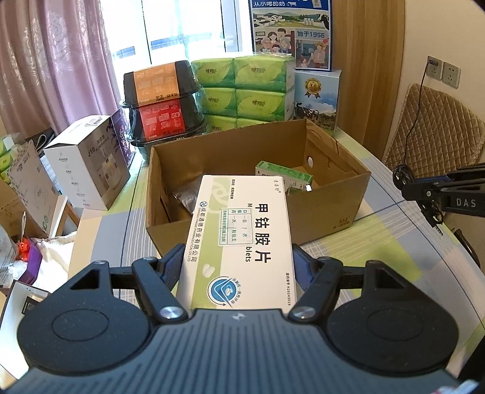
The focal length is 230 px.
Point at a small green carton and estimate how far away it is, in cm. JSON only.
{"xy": [295, 179], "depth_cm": 42.1}
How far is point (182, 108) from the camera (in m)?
0.514
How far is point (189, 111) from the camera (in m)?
0.527
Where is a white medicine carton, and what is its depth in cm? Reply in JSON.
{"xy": [238, 257], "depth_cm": 13.4}
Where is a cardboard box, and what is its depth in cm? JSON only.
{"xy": [85, 156], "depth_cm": 37.5}
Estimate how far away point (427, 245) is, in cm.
33.0
